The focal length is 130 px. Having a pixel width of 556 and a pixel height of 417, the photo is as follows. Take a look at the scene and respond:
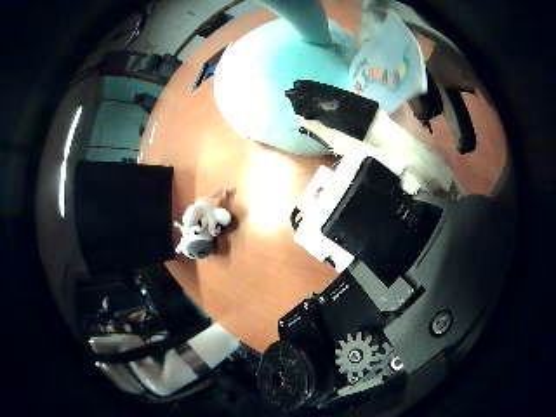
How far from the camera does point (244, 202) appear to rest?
16.1cm

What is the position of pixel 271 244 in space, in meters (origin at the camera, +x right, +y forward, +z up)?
(-0.002, 0.142, -0.043)

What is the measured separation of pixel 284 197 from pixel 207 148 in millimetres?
173

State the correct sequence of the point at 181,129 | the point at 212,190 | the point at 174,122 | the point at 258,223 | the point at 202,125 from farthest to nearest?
the point at 174,122
the point at 181,129
the point at 202,125
the point at 212,190
the point at 258,223

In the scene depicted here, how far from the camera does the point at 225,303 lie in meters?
0.196

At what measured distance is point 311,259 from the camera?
0.118 metres

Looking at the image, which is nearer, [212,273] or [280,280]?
[280,280]

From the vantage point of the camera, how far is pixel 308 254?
120 mm

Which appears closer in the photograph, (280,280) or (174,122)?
(280,280)

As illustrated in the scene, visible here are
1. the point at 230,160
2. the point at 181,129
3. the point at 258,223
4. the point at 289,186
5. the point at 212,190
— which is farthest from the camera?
the point at 181,129

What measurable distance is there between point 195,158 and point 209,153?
53mm

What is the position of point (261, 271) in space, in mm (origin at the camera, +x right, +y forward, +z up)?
(-15, 150, -82)

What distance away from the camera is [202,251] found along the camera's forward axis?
6.22 inches

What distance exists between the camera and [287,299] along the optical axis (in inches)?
5.20

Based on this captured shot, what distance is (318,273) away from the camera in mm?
115

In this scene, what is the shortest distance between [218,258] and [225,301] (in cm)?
9.0

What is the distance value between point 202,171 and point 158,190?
181 millimetres

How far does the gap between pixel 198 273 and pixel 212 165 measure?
224mm

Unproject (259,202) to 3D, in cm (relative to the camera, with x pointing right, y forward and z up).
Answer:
(-1.6, 14.9, 0.3)

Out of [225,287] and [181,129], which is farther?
[181,129]

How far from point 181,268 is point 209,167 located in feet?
0.977

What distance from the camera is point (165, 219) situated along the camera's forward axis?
29.4cm

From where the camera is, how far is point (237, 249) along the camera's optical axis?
0.556 ft
